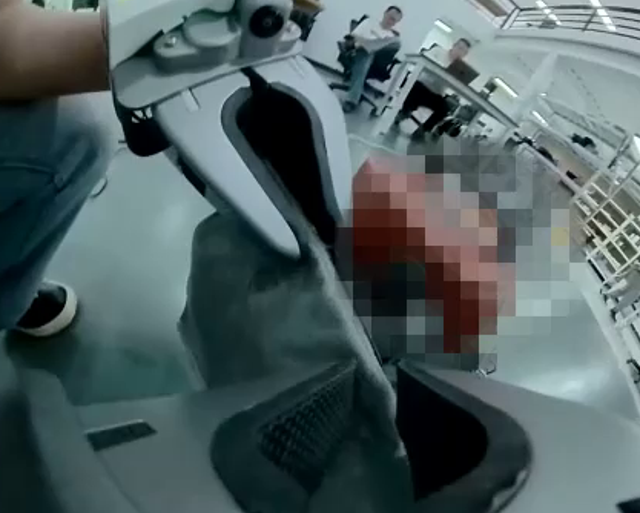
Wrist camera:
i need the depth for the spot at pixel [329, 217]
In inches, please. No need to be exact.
5 inches from the camera.

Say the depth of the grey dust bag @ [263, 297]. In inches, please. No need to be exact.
5 inches from the camera.

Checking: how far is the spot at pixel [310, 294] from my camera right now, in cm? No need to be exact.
11 centimeters.

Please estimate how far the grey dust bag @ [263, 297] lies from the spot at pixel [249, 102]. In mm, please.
Somewhere around 105 millimeters.

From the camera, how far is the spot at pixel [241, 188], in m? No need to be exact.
Close to 0.10 meters.

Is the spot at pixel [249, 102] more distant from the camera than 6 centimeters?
yes

